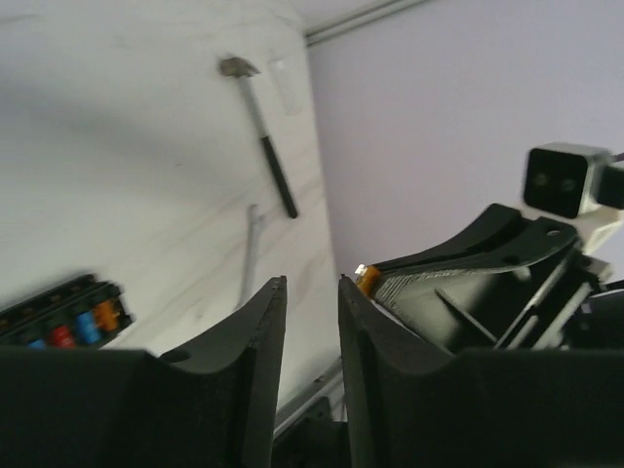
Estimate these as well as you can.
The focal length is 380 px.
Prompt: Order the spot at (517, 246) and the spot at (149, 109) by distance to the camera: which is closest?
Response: the spot at (517, 246)

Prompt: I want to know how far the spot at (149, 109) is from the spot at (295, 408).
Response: 42.5 cm

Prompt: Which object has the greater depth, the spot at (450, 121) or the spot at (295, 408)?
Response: the spot at (450, 121)

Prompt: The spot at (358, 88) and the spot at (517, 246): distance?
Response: 63.9 cm

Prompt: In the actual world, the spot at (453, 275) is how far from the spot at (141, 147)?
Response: 29.5 cm

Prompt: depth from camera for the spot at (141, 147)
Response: 35.1 cm

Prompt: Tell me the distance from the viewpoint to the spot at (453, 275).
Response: 19.9 cm

